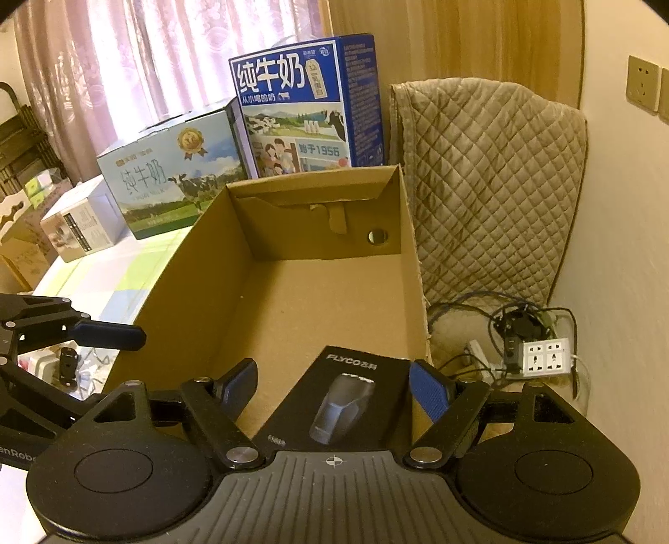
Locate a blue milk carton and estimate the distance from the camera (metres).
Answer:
(307, 109), 0.392 m
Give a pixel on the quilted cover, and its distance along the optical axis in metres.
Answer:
(489, 179), 0.509 m
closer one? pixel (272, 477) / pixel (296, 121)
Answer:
Pixel (272, 477)
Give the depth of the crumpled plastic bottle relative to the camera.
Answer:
No crumpled plastic bottle in view
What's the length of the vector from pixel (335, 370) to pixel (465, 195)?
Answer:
Roughly 0.441 m
